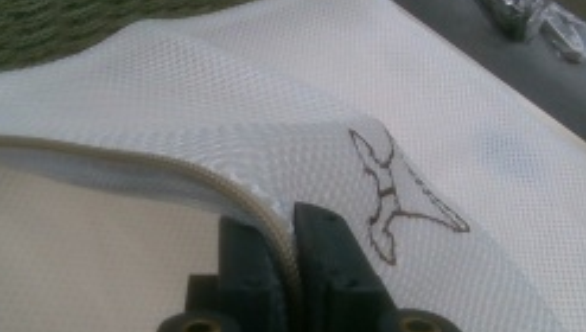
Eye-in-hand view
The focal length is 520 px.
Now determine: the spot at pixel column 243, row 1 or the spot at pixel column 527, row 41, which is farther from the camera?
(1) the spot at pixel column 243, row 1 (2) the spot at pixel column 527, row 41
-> 2
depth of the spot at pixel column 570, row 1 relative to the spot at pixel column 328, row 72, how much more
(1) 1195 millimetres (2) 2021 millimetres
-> 1
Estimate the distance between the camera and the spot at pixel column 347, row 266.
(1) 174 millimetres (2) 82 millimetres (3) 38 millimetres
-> 2
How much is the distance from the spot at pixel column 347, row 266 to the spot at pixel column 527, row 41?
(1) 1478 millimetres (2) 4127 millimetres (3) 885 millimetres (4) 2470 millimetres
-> 4
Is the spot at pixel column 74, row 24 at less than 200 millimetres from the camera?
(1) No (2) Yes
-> 1
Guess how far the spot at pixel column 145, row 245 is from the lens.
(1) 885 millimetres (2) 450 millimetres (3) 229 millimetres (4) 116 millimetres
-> 3
